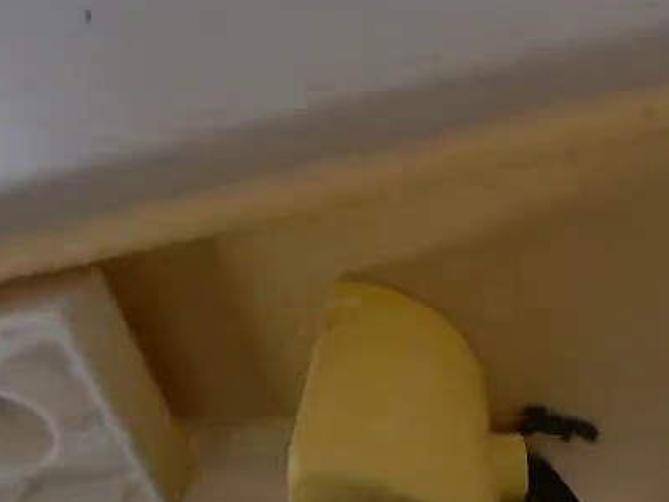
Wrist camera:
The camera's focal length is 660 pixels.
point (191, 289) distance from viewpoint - 3.3 in
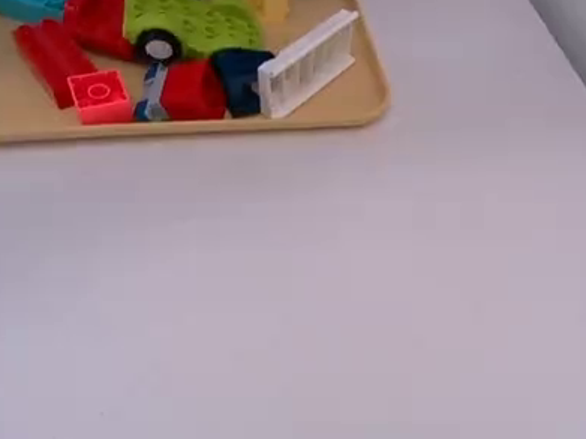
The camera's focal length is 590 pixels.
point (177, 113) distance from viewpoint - 15.9 in
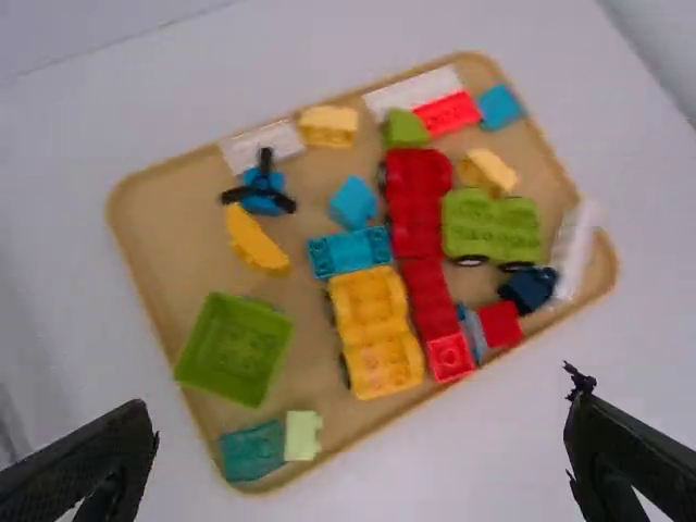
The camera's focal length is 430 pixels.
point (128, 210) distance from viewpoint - 13.3 in
